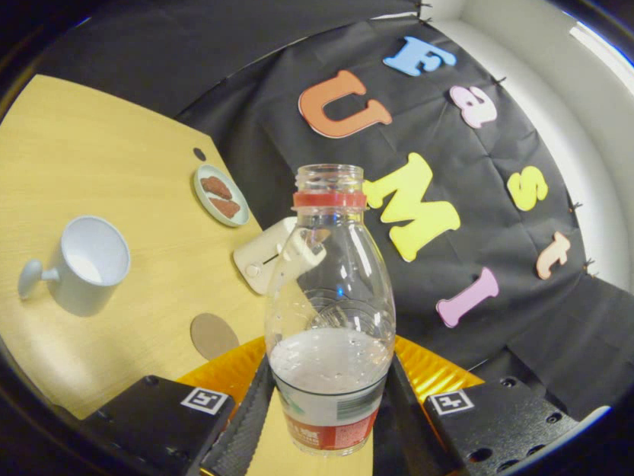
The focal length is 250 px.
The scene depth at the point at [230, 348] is 14.2 inches.
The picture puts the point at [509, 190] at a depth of 31.5 inches.
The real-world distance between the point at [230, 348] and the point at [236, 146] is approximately 30.4 inches.
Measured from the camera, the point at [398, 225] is 32.4 inches away.
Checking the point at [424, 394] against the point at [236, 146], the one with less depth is the point at [424, 394].
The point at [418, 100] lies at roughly 31.6 inches from the camera.
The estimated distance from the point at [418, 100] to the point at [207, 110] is 33.8 inches.
